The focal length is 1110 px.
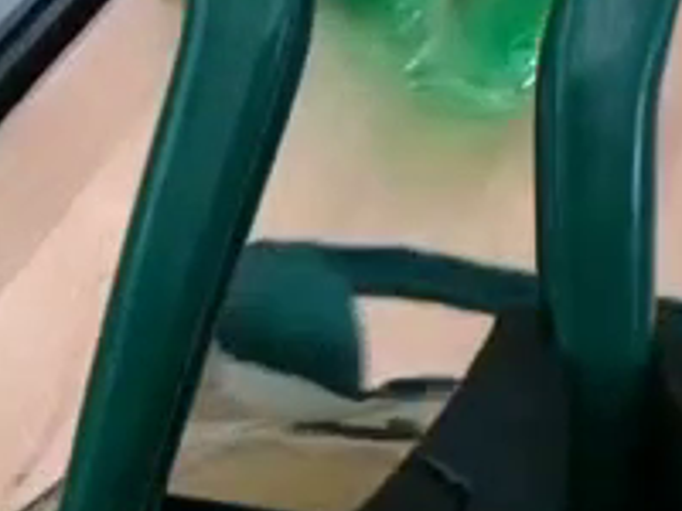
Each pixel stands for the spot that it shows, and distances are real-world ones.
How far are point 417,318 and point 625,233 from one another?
273 millimetres

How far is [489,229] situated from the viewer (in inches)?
14.68

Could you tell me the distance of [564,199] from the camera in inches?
3.43

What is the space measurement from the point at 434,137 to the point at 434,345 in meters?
0.084

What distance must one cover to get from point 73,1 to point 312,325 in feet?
1.015

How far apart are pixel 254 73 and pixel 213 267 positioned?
0.016 metres

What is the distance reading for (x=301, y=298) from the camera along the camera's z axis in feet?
0.591

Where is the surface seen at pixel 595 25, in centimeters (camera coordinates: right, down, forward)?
(1.9, -1.7, 8.1)

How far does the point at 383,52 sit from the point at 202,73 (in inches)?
13.02

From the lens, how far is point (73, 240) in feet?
1.288

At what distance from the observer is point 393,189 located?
38.7 centimetres

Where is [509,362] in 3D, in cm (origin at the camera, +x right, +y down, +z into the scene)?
(1.4, 0.9, 9.3)

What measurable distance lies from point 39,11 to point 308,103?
0.400 ft

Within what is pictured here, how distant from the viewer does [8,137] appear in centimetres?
42.0

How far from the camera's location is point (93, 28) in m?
0.445

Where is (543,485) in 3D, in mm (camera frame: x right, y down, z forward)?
(13, 15, 71)

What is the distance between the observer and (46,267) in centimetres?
38.8

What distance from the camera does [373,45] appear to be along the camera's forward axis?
0.417 meters
